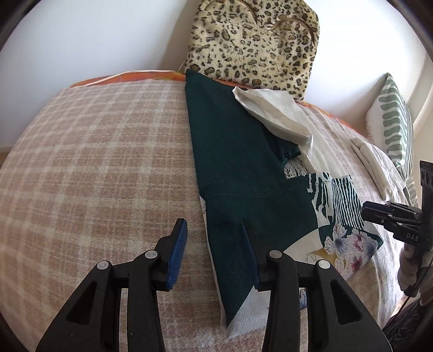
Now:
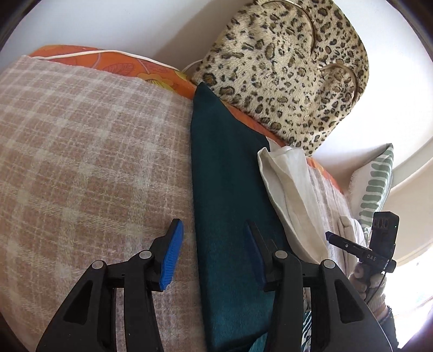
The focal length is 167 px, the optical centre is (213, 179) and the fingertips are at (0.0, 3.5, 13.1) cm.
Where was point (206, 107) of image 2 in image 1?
[191, 79]
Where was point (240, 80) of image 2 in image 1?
[215, 60]
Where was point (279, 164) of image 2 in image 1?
[254, 95]
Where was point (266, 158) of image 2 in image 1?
[242, 93]
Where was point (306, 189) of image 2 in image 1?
[294, 114]
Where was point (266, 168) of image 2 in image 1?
[246, 101]
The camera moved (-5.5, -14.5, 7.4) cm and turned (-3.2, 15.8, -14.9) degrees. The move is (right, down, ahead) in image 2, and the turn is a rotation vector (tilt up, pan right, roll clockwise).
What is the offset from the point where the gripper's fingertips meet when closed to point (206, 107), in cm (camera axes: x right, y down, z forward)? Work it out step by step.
Match in image 1: (191, 79)
Lens distortion: too large to triangulate
Depth ≈ 19.1 cm
Right of the camera ≈ -0.9 cm
Down from the camera ≈ -8.9 cm
From the fingertips = (right, down, depth) - fingertips = (-0.9, -8.9, 19.1) - (0.0, 3.5, 13.1) = (-0.9, -12.4, 6.0) cm
Between the fingers? no
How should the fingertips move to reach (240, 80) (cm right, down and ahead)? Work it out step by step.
Match in image 1: (215, 60)
Lens distortion: too large to triangulate
Depth ≈ 24.9 cm
Right of the camera ≈ 4.7 cm
Down from the camera ≈ -17.2 cm
From the fingertips = (right, down, depth) - fingertips = (4.7, -17.2, 24.9) - (0.0, 3.5, 13.1) = (4.7, -20.7, 11.8) cm
Between the fingers? no
